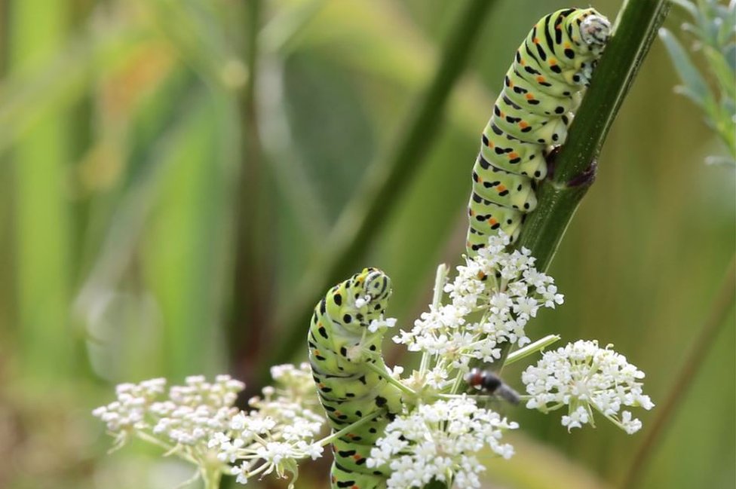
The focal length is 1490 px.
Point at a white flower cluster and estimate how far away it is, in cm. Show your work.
Location: (222, 422)
Edge pixels: (93, 413), (321, 426)
Span in the image = √((321 - 93)² + (426 - 413)²) = 228 px
True span ≈ 3.1 cm
Distance from the camera = focal length · true span / span in the image = 1490 · 3.1 / 228 = 20.3 cm
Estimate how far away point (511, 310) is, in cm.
18.4
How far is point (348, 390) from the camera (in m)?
0.20
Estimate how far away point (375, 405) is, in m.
0.20
